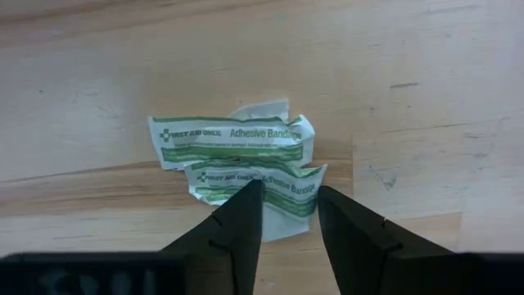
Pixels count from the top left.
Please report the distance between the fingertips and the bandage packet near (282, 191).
0.5 centimetres
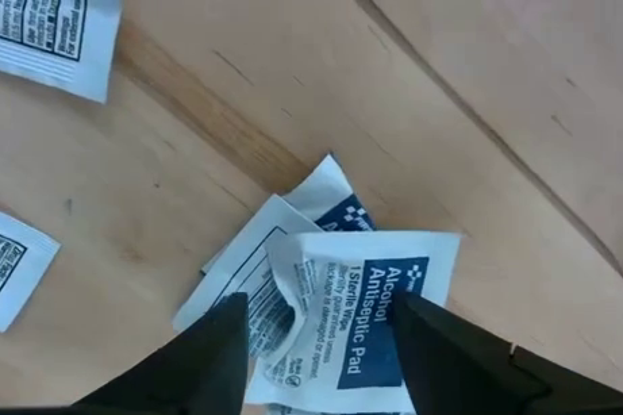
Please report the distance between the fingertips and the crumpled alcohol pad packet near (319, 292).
1.1 centimetres
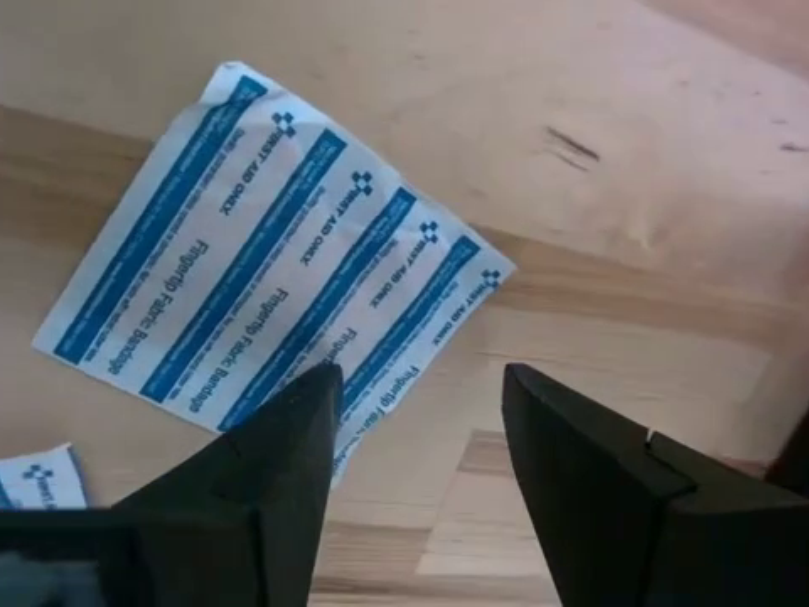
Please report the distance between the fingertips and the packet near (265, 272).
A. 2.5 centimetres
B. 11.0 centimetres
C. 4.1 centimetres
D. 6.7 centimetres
C
